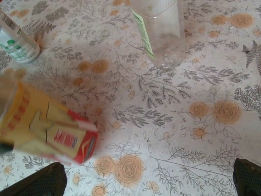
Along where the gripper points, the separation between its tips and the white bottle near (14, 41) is 33.0 centimetres.
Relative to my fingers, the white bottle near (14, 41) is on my left.
